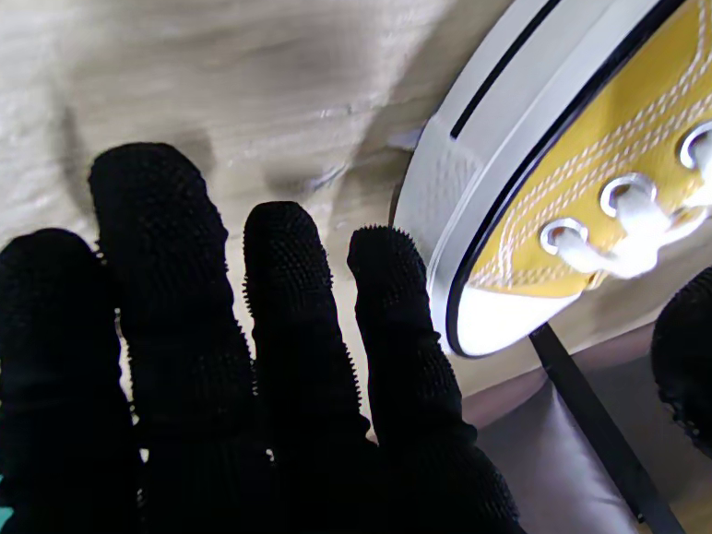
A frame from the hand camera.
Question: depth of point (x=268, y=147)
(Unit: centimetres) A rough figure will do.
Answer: About 13 cm.

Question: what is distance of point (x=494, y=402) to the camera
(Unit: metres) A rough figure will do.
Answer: Maybe 0.50 m.

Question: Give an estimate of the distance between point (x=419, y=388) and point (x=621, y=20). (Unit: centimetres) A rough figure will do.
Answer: The distance is about 8 cm.

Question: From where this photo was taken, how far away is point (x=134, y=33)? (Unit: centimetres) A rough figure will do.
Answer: 9 cm from the camera.

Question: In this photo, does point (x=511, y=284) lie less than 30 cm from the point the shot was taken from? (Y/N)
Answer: Y

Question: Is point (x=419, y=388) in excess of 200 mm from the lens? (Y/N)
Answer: N

